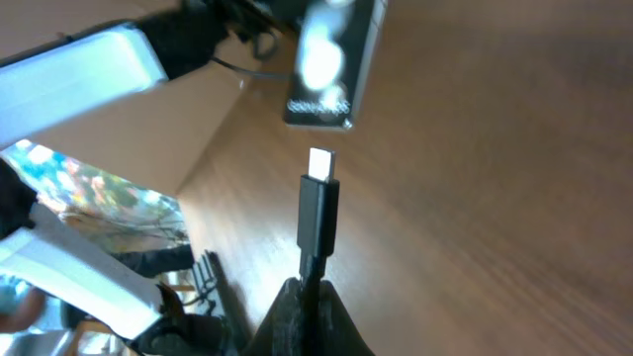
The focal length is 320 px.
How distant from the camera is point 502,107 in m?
0.378

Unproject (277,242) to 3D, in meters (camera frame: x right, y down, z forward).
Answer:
(-0.063, 0.115, 0.558)

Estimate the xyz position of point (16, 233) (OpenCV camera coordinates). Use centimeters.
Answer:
(-28.9, 5.6, 31.0)

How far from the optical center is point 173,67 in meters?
0.312

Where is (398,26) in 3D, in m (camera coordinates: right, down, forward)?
(0.149, -0.266, 0.564)

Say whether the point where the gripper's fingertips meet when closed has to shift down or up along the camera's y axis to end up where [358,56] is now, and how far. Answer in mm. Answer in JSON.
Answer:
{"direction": "up", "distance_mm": 112}

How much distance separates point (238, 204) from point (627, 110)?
2.023 feet

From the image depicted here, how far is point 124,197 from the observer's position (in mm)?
2442

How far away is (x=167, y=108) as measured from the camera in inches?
33.69

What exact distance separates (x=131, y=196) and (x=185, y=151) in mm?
1881

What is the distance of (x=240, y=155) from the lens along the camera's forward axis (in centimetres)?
77.3

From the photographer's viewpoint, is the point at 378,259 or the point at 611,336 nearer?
the point at 611,336

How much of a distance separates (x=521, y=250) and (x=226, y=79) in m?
0.815

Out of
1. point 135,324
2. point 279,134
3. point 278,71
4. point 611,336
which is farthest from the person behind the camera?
point 278,71

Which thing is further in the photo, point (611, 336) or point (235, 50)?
point (235, 50)

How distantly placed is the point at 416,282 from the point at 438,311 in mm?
39

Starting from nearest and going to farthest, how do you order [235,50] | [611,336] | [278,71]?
[611,336], [278,71], [235,50]

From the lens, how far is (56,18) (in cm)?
64.4

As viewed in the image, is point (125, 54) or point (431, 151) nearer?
point (125, 54)

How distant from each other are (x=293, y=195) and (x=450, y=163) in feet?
0.916

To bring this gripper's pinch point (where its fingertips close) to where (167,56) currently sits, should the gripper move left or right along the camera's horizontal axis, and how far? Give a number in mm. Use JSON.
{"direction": "left", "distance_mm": 140}

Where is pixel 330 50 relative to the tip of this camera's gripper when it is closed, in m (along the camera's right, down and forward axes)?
(0.012, -0.122, 0.128)

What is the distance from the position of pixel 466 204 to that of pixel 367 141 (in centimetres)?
18.8

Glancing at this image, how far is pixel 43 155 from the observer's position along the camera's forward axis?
210.4 centimetres

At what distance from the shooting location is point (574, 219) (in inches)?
11.44

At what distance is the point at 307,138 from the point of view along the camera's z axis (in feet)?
2.017

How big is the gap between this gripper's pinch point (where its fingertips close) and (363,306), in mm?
337
